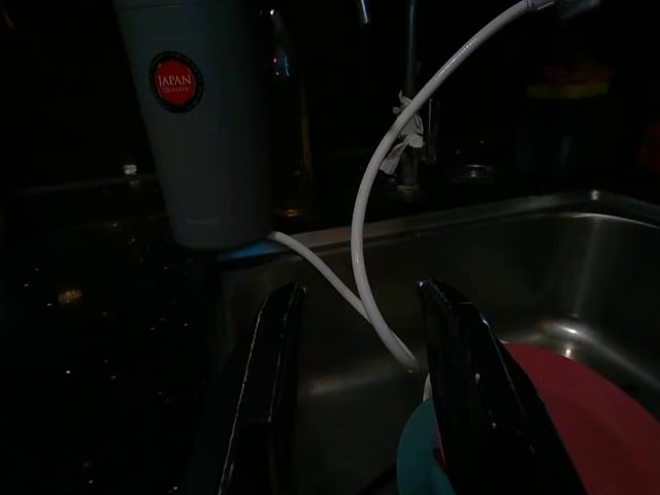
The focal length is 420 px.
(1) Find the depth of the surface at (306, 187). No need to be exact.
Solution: 48 centimetres
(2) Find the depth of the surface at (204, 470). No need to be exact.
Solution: 6 centimetres
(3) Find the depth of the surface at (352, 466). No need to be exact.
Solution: 41 centimetres
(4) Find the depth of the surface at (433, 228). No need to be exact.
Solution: 50 centimetres
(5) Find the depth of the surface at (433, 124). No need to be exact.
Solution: 47 centimetres
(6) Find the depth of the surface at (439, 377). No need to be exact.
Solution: 9 centimetres
